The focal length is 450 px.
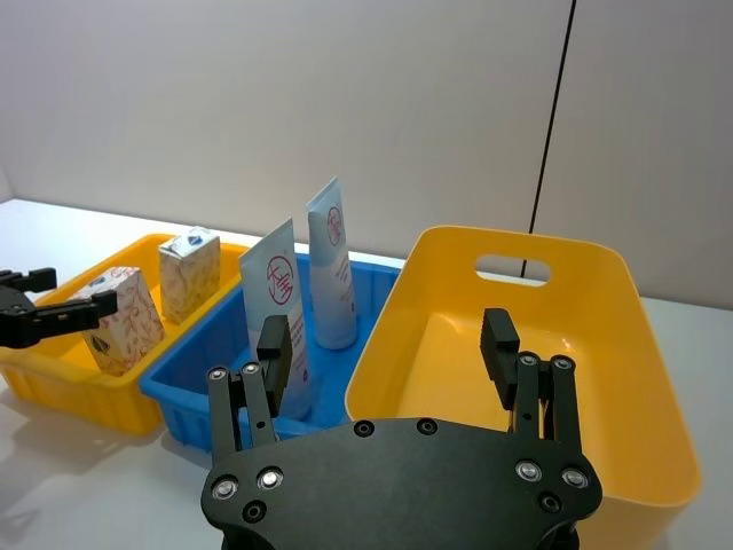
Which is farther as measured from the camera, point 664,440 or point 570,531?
point 664,440

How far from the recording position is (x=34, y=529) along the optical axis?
307 mm

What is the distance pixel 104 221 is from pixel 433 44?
1.941 ft

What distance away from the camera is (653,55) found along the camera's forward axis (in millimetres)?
410

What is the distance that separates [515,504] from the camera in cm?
9.8

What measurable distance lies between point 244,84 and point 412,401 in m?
0.431

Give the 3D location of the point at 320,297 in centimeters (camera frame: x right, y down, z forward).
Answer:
(-4.6, 2.3, 42.3)

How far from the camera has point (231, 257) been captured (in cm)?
51.4

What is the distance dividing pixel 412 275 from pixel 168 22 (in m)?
0.441

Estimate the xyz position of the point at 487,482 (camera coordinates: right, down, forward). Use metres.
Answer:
(0.027, 0.048, 0.103)

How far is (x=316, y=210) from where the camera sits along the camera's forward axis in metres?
0.370

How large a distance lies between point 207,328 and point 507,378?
0.993ft

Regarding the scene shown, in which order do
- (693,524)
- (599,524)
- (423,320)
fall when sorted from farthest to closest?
1. (423,320)
2. (693,524)
3. (599,524)

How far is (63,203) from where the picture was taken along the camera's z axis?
2.602 ft

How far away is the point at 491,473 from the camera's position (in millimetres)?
105

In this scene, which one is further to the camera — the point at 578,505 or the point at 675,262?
the point at 675,262

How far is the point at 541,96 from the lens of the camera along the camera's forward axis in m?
0.457

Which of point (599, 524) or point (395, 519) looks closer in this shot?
point (395, 519)

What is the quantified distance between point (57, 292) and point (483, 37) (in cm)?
47.9

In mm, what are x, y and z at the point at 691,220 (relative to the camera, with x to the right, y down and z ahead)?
(344, -55, 476)

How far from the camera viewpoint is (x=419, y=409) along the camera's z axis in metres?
0.389

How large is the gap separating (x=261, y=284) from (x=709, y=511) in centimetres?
35.2

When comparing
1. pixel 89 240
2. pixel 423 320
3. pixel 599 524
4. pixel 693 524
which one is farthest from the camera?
pixel 89 240
